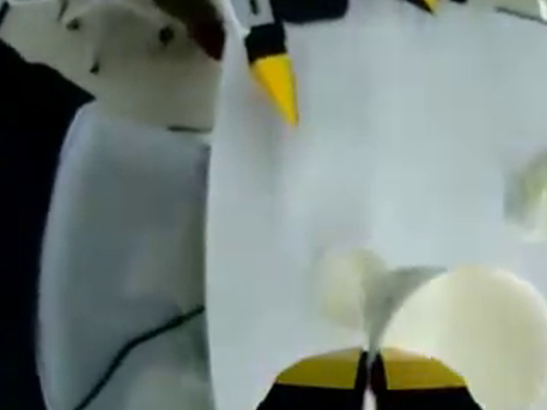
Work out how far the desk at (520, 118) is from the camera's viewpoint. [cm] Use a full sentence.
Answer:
The z-distance from the camera to the desk at (520, 118) is 39.2 centimeters.
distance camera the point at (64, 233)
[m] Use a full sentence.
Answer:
In camera coordinates, the point at (64, 233) has a depth of 0.275 meters.
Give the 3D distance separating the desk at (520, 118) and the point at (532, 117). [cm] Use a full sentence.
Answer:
The desk at (520, 118) and the point at (532, 117) are 2.2 centimeters apart.
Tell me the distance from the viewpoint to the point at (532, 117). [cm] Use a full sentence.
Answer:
The distance between the lens and the point at (532, 117) is 39.0 centimeters.
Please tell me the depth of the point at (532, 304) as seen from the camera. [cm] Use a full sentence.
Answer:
The distance from the camera to the point at (532, 304) is 9.3 centimeters.
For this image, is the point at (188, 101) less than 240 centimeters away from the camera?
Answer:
yes
